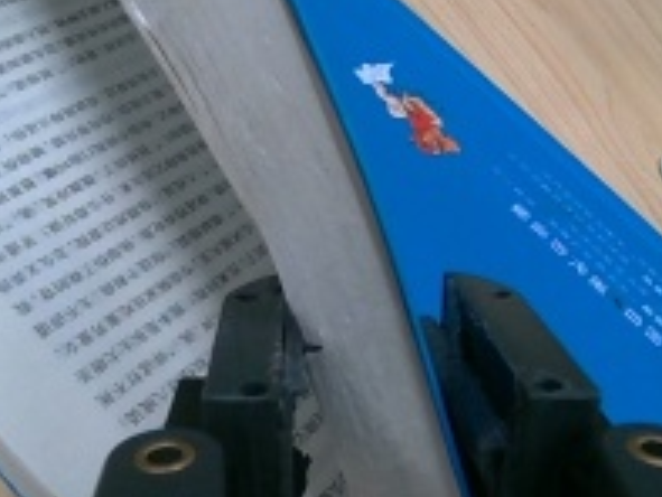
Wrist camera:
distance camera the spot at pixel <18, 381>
Roughly 15.7 centimetres.
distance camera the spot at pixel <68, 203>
Roughly 18.1 centimetres.
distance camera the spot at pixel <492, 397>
Roughly 8.7 centimetres.
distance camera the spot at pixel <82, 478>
Roughly 15.1 centimetres.
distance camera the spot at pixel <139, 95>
Roughly 20.5 centimetres.
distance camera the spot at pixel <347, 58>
Roughly 19.8 centimetres.
